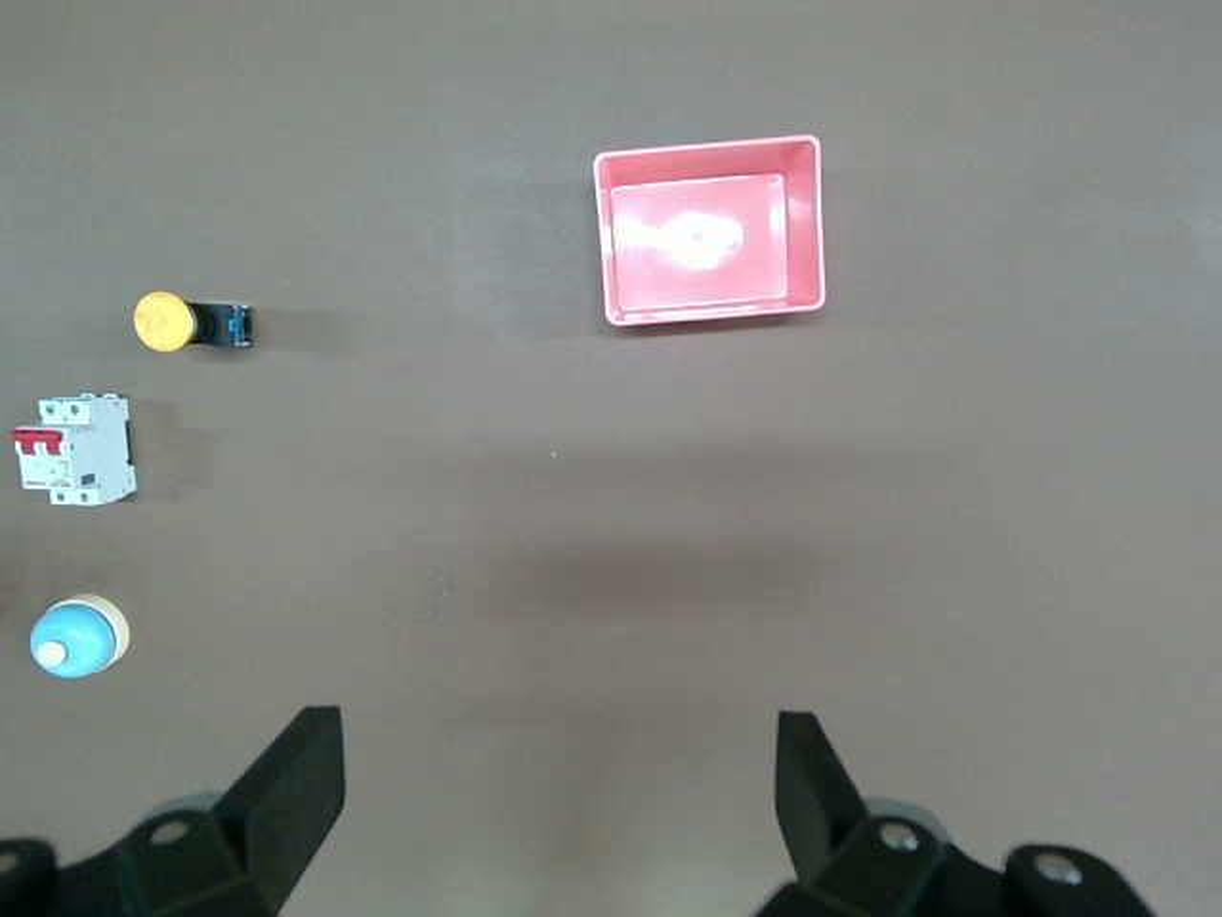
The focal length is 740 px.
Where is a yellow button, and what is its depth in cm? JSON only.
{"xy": [163, 319], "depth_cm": 47.8}
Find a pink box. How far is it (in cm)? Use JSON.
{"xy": [711, 228], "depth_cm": 53.6}
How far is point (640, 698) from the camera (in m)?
0.605
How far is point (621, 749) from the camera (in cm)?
61.3
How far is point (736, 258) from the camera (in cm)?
54.0
